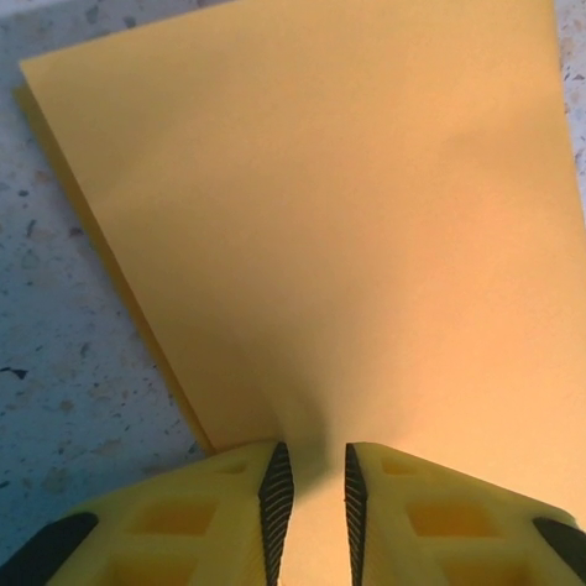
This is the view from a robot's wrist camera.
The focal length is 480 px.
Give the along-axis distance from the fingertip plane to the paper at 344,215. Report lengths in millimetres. 18
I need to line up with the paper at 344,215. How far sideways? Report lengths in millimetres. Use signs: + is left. -5
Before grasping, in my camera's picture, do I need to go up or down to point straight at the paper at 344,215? up
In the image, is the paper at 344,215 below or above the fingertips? above
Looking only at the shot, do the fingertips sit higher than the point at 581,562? yes
